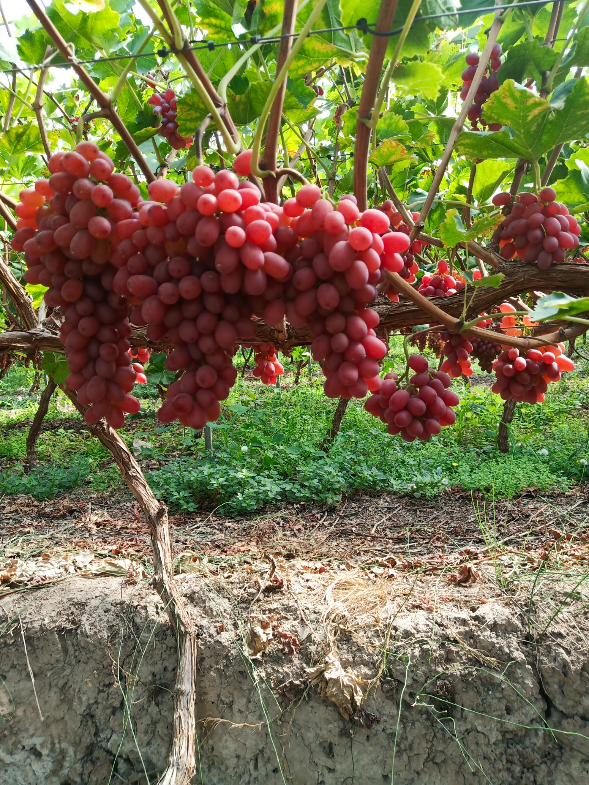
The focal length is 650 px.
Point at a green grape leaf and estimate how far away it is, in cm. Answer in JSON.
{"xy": [527, 62], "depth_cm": 96.2}
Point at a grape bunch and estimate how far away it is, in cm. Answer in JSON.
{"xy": [85, 273], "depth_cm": 56.6}
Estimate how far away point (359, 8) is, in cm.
72.0
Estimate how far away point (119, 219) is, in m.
0.555
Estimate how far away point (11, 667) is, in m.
1.440
